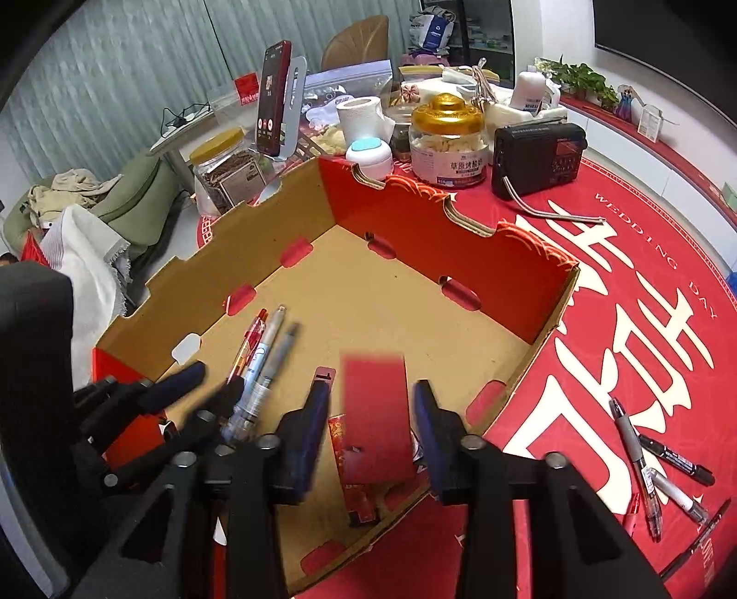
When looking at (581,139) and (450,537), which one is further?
(581,139)

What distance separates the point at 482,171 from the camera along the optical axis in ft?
1.012

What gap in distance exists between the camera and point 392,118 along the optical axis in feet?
1.090

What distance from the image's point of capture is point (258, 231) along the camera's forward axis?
0.819 ft

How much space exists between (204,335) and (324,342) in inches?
5.52

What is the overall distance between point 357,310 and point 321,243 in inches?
4.03

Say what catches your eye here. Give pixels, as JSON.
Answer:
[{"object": "red card", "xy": [376, 409]}, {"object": "patterned red packet", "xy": [338, 444]}, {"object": "red tablecloth", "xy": [645, 286]}]

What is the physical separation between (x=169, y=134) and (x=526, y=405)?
4.828 ft

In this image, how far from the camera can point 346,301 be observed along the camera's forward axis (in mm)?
250

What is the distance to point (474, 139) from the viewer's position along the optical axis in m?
0.272

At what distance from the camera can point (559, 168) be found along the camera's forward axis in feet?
0.904

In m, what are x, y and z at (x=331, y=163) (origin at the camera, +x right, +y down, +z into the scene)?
(-0.037, -0.140, 0.233)

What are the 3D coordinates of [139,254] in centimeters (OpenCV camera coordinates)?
(-115.3, -30.4, 104.4)

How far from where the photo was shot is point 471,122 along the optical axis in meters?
0.257

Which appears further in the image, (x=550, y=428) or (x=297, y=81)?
(x=297, y=81)

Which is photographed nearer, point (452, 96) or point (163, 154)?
point (452, 96)

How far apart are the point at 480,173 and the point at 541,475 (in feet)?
1.134

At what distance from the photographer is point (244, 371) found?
22.1 cm
